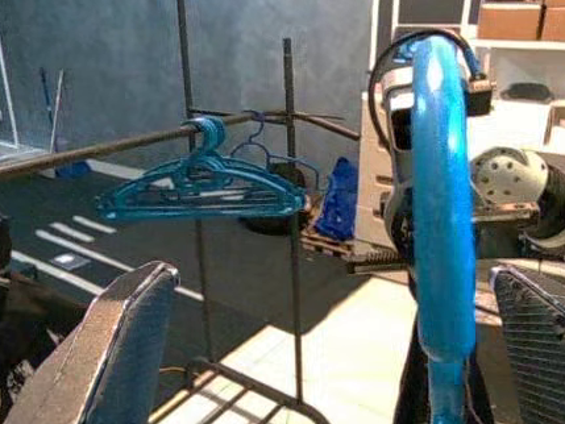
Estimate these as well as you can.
Question: Range to the surface at x=95, y=404?
Answer: About 2.7 inches

Question: Range to the surface at x=448, y=321?
Answer: About 4.3 inches

Question: Range to the surface at x=538, y=216?
Answer: About 13.4 inches

Question: Range to the surface at x=30, y=319?
Answer: About 22.3 inches

